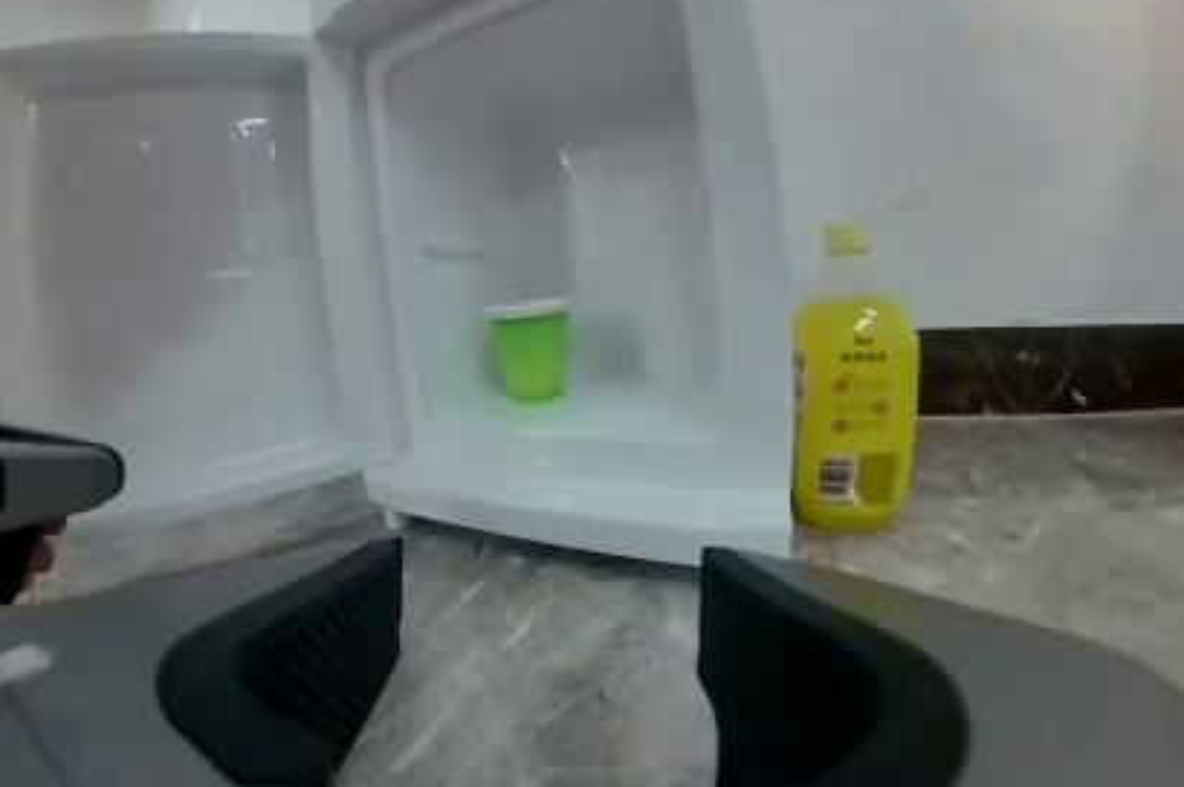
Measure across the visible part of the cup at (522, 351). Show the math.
Actual size: about 6.3 cm
Edges: (493, 351), (568, 351)
Apparent size = 568 - 493 = 75 px
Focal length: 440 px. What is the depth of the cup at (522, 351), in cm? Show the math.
Depth = focal length * actual size / apparent size = 440 * 6.3 / 75 = 37.0 cm
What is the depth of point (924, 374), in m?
0.40
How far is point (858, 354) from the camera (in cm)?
23.1
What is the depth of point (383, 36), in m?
0.29
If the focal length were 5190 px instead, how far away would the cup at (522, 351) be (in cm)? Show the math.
Depth = focal length * actual size / apparent size = 5190 * 6.3 / 75 = 436.0 cm
